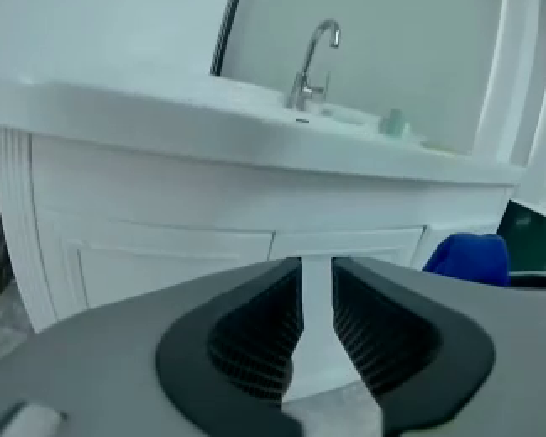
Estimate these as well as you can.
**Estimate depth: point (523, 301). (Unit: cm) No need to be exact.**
about 6 cm

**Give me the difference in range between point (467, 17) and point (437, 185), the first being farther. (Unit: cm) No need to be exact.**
about 41 cm

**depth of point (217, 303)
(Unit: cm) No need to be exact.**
about 8 cm

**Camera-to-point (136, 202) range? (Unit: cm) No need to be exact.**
about 28 cm

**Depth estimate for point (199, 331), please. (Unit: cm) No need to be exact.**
about 7 cm

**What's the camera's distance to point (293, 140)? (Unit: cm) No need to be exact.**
about 26 cm

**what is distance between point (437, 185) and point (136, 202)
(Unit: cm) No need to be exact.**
about 46 cm

